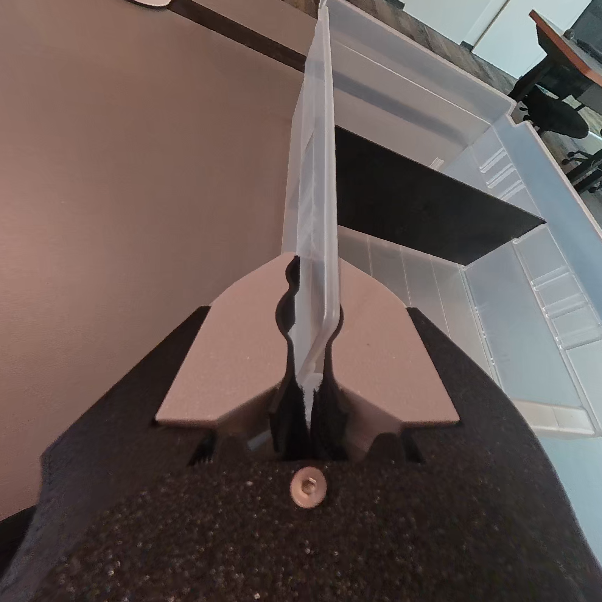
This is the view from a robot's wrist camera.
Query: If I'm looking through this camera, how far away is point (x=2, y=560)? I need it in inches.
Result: 4.2 inches
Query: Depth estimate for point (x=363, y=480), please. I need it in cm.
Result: 5.3 centimetres
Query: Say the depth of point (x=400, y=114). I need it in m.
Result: 0.269 metres
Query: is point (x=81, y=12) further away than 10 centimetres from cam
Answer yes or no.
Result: yes
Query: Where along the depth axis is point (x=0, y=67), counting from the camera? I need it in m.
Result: 0.199 metres
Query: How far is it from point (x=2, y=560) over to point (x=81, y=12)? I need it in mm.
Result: 371 millimetres
